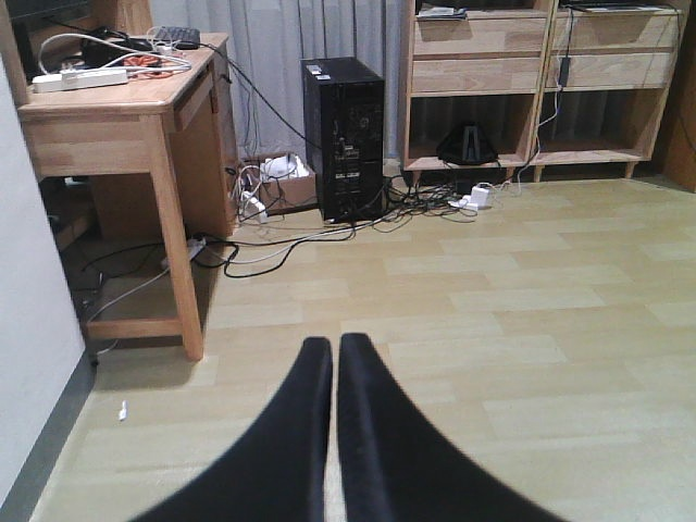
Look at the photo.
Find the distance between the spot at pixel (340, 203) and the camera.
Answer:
224 cm
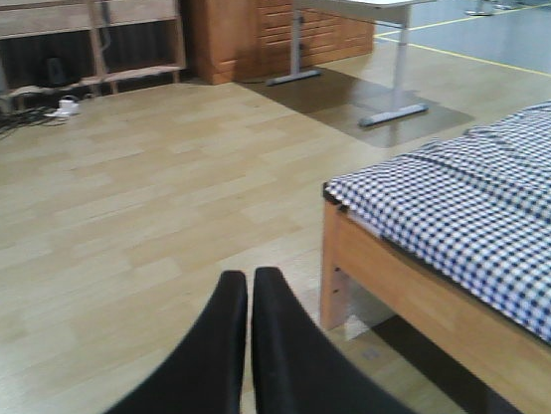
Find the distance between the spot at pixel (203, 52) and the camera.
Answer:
345 cm
